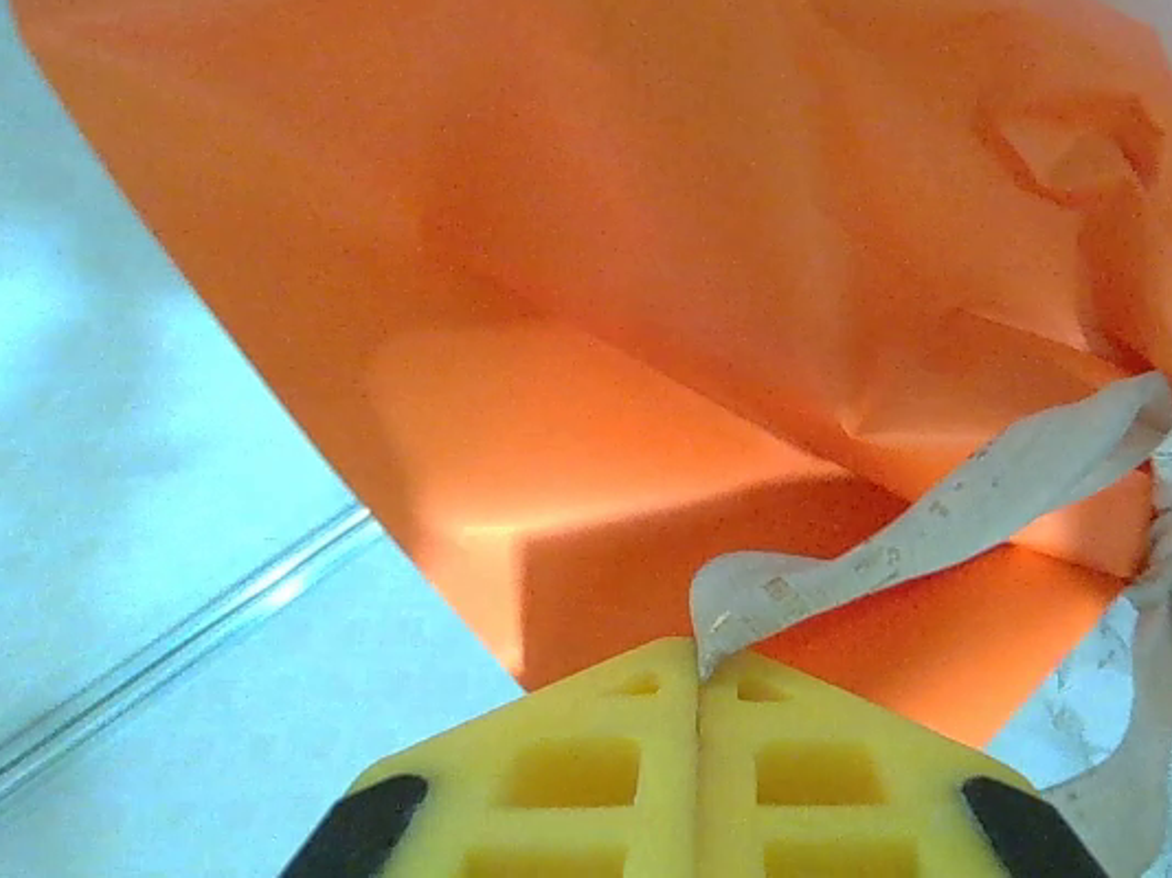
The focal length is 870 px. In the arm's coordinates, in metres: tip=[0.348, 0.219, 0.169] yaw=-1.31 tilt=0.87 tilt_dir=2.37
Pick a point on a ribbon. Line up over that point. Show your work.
Ribbon: pixel (979, 486)
Going straight down, the gripper lands at: (871, 525)
Error right in the picture ≈ 0.004 m
Error up in the picture ≈ -0.011 m (as if seen from straight overhead; perspective puts the point's pixel above the landing spot)
Picture right, in the arm's axes = (cos(yaw), sin(yaw)) = (cos(-1.31), sin(-1.31)) = (0.258, -0.966)
Picture up, in the arm's axes = (-sin(yaw), cos(yaw)) = (0.966, 0.258)
Move = error right · picture right + error up · picture up = 0.004 · (0.258, -0.966) + (-0.011) · (0.966, 0.258) = (-0.010, -0.007) m
Target = tip + move = (0.348, 0.219) + (-0.010, -0.007) = (0.338, 0.212) m
Length of the move = √((-0.010)² + (-0.007)²) = 0.012 m
Lined up before the move (within 0.02 m)? 0.012 < 0.02, so yes
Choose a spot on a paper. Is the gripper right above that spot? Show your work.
Paper: pixel (652, 198)
Going straight down, the gripper lands at: (871, 525)
Error right in the picture ≈ -0.053 m
Error up in the picture ≈ 0.014 m
Picture right, in the arm's axes = (cos(yaw), sin(yaw)) = (cos(-1.31), sin(-1.31)) = (0.258, -0.966)
Picture up, in the arm's axes = (-sin(yaw), cos(yaw)) = (0.966, 0.258)
Move = error right · picture right + error up · picture up = -0.053 · (0.258, -0.966) + 0.014 · (0.966, 0.258) = (0.000, 0.055) m
Target = tip + move = (0.348, 0.219) + (0.000, 0.055) = (0.348, 0.274) m
Length of the move = √(0.000² + 0.055²) = 0.055 m
Lined up (within 0.02 m)? 0.055 ≥ 0.02, so no
